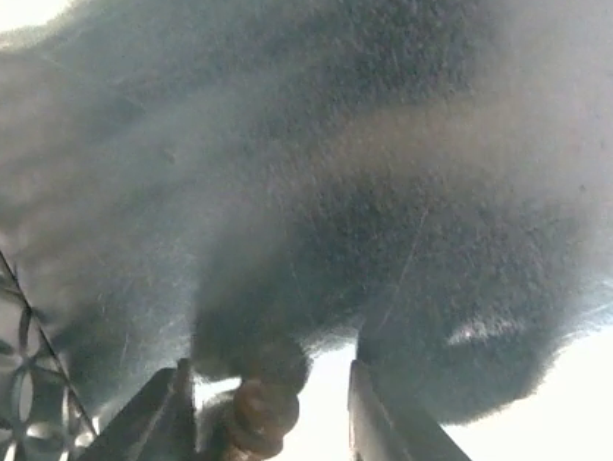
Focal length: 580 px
range the surface at (245, 323) to the surface at (578, 153) (inches) = 2.3
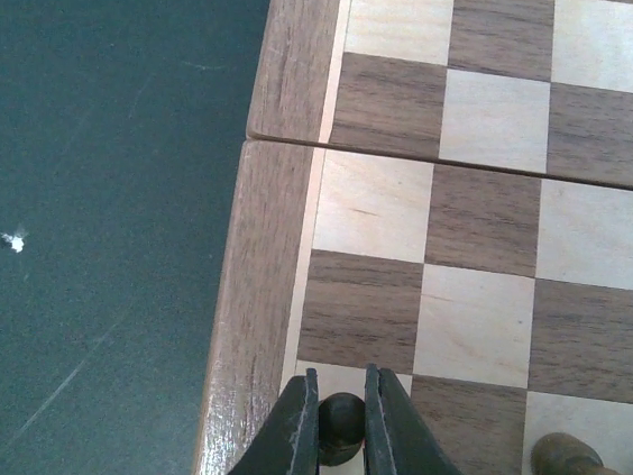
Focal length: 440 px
range the surface at (327, 425) to the surface at (157, 303) (inches) = 3.1
